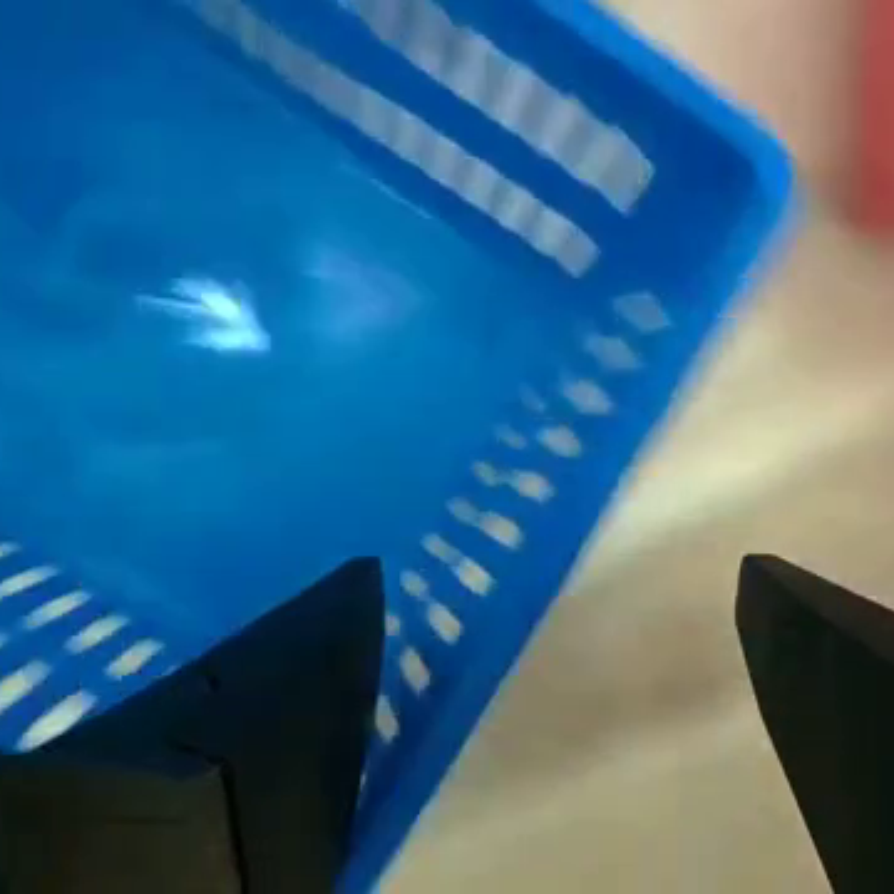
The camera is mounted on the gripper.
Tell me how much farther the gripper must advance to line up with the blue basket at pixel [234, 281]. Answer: Around 4.7 cm.
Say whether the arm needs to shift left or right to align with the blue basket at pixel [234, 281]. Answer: Left.
